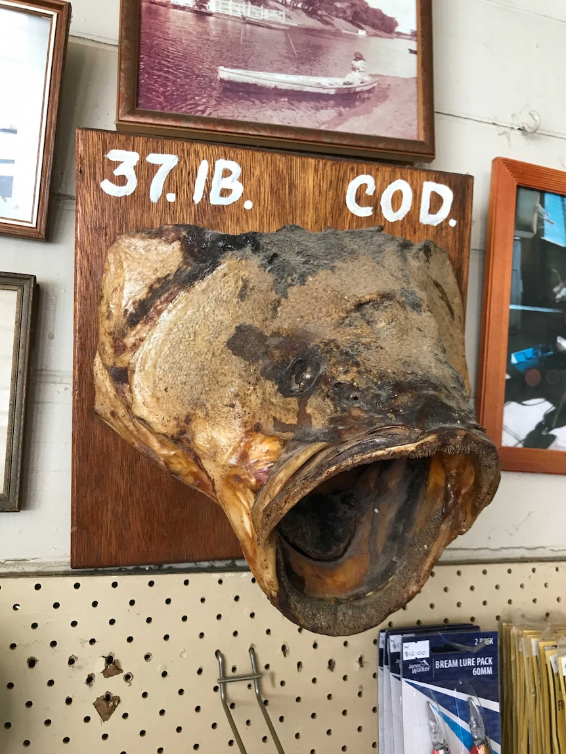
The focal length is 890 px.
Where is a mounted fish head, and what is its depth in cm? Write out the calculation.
Pixel: (303, 403)
Edge pixels: (148, 231), (438, 554)
Size in the image = √((438 − 148)² + (554 − 231)²) = 434 px
True size ≈ 31.0 cm
Distance = focal length × true size ÷ size in the image = 890 × 31.0 ÷ 434 = 63.6 cm
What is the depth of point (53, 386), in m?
0.83
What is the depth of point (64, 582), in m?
0.81
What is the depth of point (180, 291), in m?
0.67
